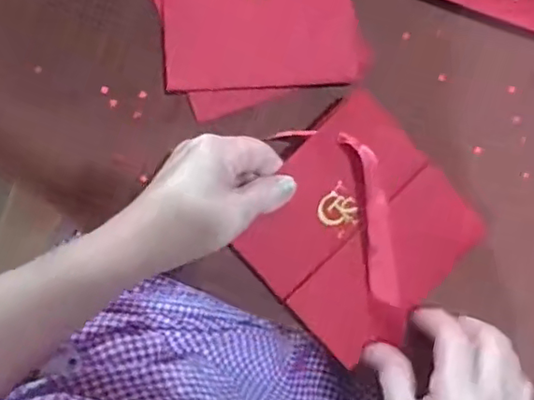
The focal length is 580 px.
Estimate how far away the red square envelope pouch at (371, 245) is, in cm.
40.0
